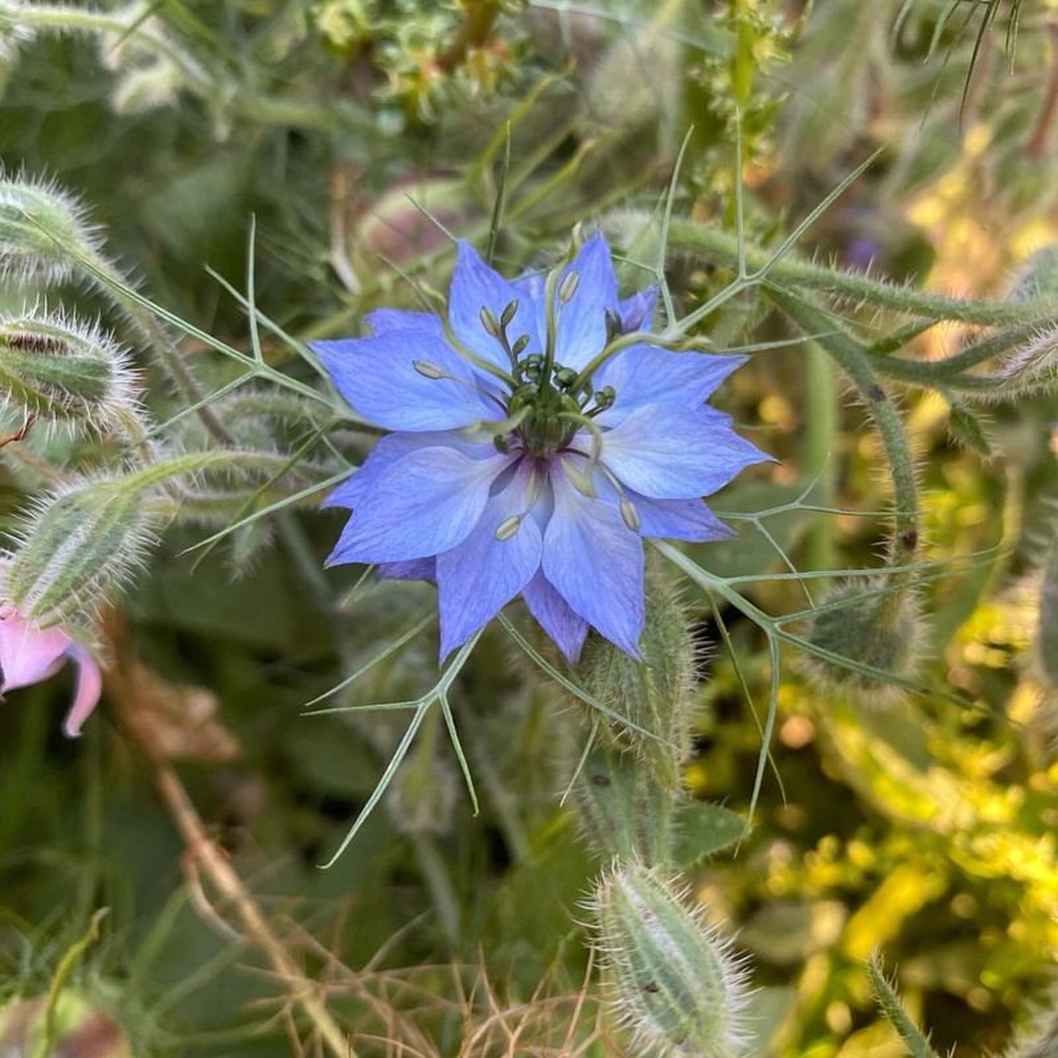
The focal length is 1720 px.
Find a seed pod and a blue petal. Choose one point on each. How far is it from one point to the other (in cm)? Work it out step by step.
Seed pod: at (868, 636), depth ≈ 17.4 cm
Blue petal: at (595, 562), depth ≈ 15.1 cm
Gap across the image ≈ 2.9 cm
Depth gap = 17.4 - 15.1 = 2.3 cm
Distance = sqrt(gap across the image^2 + depth gap^2) = sqrt(2.9^2 + 2.3^2) = 3.7 cm
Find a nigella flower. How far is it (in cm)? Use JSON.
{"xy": [532, 448], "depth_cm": 15.8}
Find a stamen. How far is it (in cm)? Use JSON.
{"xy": [623, 501], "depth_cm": 14.8}
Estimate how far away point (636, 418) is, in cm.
15.4
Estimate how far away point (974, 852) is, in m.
0.211
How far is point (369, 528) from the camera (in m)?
0.149
